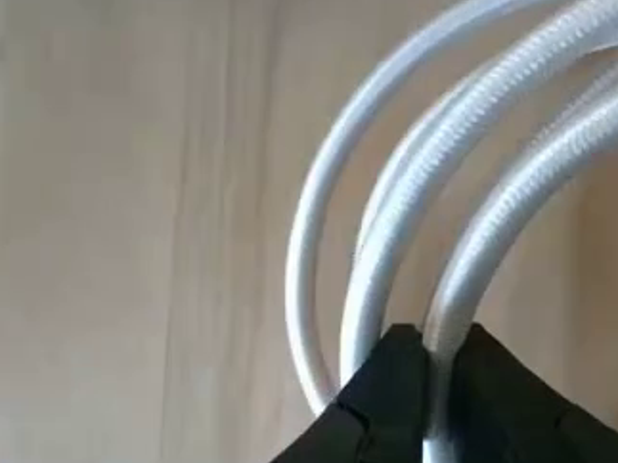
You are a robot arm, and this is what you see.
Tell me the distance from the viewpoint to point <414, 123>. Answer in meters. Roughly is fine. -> 0.15
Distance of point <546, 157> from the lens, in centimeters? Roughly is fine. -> 9
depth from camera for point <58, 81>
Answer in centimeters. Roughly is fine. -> 16
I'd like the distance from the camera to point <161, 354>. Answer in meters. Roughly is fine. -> 0.17
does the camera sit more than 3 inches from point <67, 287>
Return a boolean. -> True
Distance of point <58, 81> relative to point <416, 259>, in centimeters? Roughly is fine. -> 10
